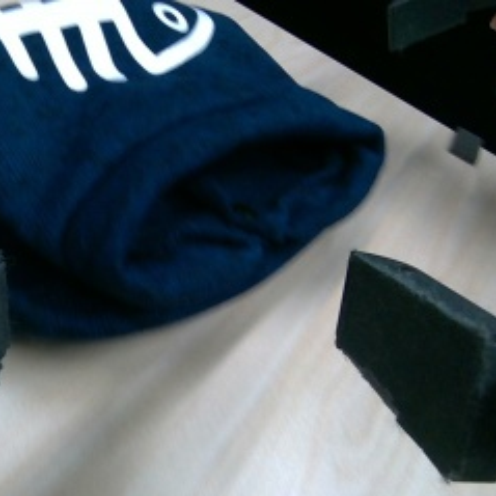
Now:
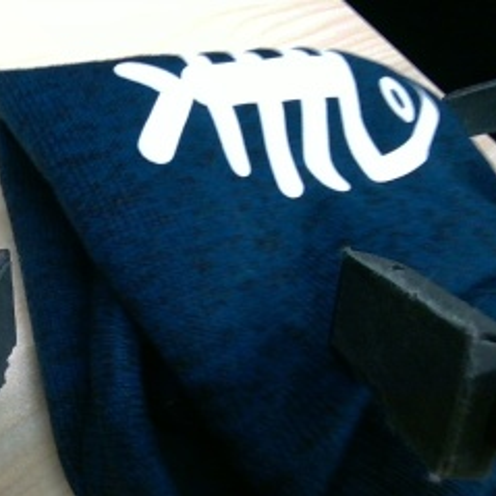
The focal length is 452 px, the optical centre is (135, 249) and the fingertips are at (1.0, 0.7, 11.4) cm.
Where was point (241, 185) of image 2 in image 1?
[33, 86]
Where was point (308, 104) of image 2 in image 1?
[85, 28]
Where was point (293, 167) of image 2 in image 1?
[77, 70]
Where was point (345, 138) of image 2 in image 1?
[125, 47]
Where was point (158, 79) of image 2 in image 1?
out of view
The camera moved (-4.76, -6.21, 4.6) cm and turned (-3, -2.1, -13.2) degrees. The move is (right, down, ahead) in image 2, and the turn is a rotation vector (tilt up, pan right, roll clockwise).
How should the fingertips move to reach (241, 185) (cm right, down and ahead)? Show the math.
In image 1: (33, 86)
Lens distortion: small
Without the rotation = (33, 86) rotated by (3, 2.1, 13.2) degrees = (91, 42)
Parallax in x = 91 − 241 = -150 px
Pixels from centre = 91 − 135 = -44 px
Depth = (focal length × move right − pixels from centre × move ahead) / parallax = (452 × (-4.76) − (-44) × 4.6) / (-150) = (-2151.52 − (-202.4)) / (-150) = -1949.12 / (-150) = 13.0 cm
Right of the camera = (x − centre x) × depth / focal length = (241 − 135) × 13.0 / 452 = 3.0 cm
Down from the camera = (y − centre y) × depth / focal length = (185 − 249) × 13.0 / 452 = -1.8 cm
Offset = (right, down, depth) − fingertips = (3.0, -1.8, 13.0) − (1.0, 0.7, 11.4) = (2.0, -2.5, 1.6) cm
Between the fingers? no
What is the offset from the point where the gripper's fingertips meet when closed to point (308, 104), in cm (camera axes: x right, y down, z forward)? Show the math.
In image 1: (85, 28)
Lens distortion: small
Without the rotation = (85, 28) rotated by (3, 2.1, 13.2) degrees = (156, -6)
Parallax in x = 156 − 308 = -152 px
Pixels from centre = 156 − 135 = 21 px
Depth = (focal length × move right − pixels from centre × move ahead) / parallax = (452 × (-4.76) − 21 × 4.6) / (-152) = (-2151.52 − 96.6) / (-152) = -2248.12 / (-152) = 14.8 cm
Right of the camera = (x − centre x) × depth / focal length = (308 − 135) × 14.8 / 452 = 5.7 cm
Down from the camera = (y − centre y) × depth / focal length = (104 − 249) × 14.8 / 452 = -4.7 cm
Offset = (right, down, depth) − fingertips = (5.7, -4.7, 14.8) − (1.0, 0.7, 11.4) = (4.7, -5.4, 3.4) cm
Between the fingers? no
